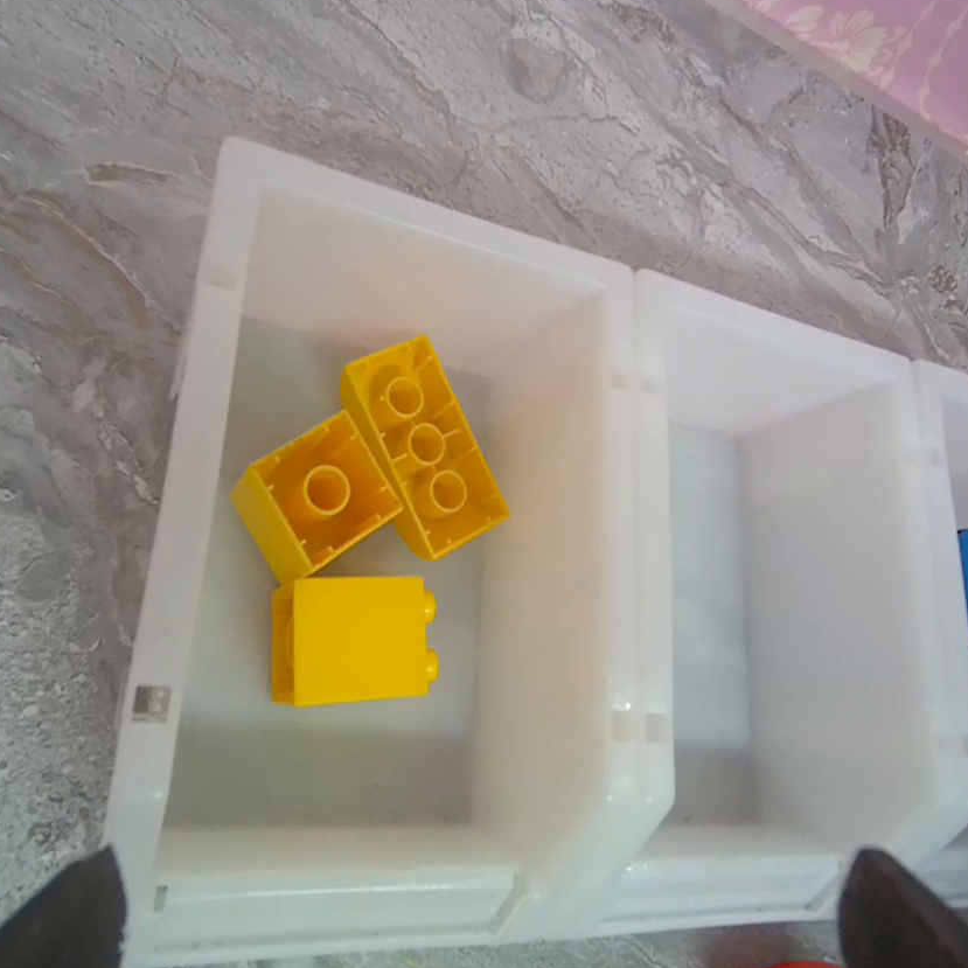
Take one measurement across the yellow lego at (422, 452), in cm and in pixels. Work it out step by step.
Physical size ≈ 6.5 cm
Opposite edges: (375, 352), (464, 543)
Size in pixels = √((464 - 375)² + (543 - 352)²) = 211 px
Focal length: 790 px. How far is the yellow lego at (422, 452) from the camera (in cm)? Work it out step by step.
Distance = focal length · physical size / size in pixels = 790 · 6.5 / 211 = 24.3 cm
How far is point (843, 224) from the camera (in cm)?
41.7
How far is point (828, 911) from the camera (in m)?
0.268
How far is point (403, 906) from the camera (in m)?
0.203
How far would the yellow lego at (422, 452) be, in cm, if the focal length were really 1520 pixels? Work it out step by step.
Distance = focal length · physical size / size in pixels = 1520 · 6.5 / 211 = 46.8 cm
